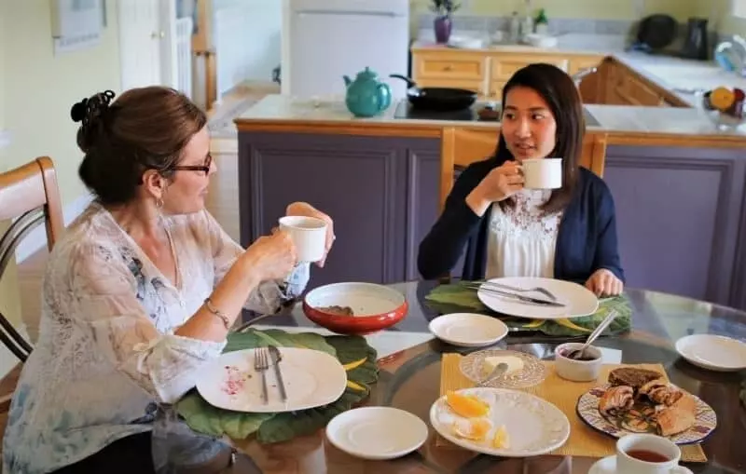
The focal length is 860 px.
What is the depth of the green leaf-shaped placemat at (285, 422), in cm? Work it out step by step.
Edge pixels: (176, 407), (375, 351)
Physical span parallel to the image plane ~ 30.7 cm
Apparent span = sqrt((375 - 176)**2 + (407 - 351)**2) = 207 px
Depth = focal length * physical span / apparent span = 860 * 30.7 / 207 = 127.5 cm
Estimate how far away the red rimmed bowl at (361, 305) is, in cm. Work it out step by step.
Edge pixels: (302, 308), (407, 308)
Physical span parallel to the image plane ~ 20.8 cm
Apparent span = 407 - 302 = 105 px
Depth = focal length * physical span / apparent span = 860 * 20.8 / 105 = 170.4 cm
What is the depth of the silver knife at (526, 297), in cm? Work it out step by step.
Edge pixels: (478, 288), (563, 306)
Physical span parallel to the image plane ~ 17.7 cm
Apparent span = sqrt((563 - 478)**2 + (306 - 288)**2) = 87 px
Depth = focal length * physical span / apparent span = 860 * 17.7 / 87 = 175.0 cm
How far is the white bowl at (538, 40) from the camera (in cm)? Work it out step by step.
Edge pixels: (523, 39), (557, 42)
Physical span parallel to the image plane ~ 22.9 cm
Apparent span = sqrt((557 - 523)**2 + (42 - 39)**2) = 34 px
Depth = focal length * physical span / apparent span = 860 * 22.9 / 34 = 579.2 cm
